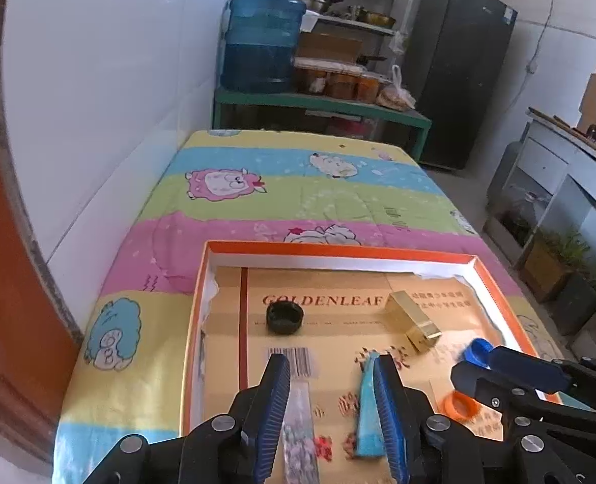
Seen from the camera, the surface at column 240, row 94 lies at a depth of 39 in.
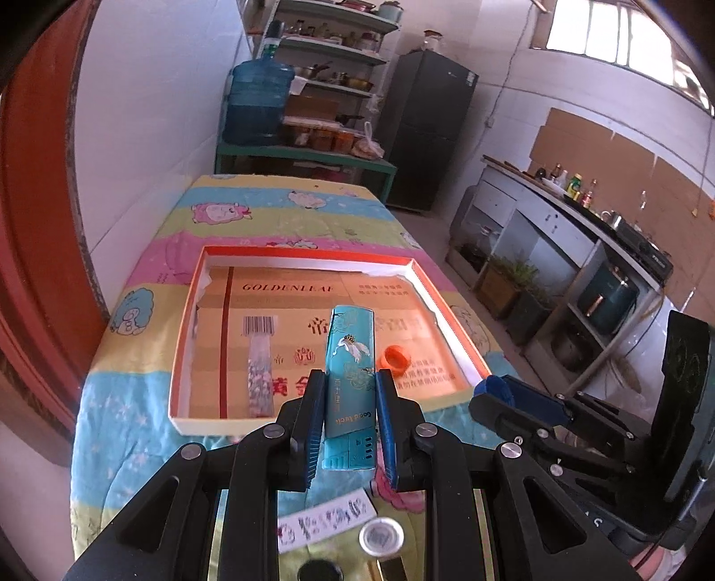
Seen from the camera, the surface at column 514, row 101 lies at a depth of 58 in.
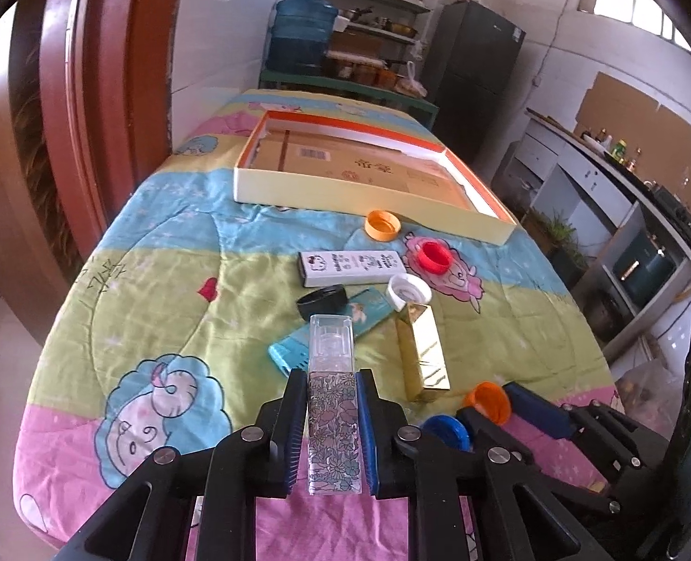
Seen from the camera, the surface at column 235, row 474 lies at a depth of 2 in.
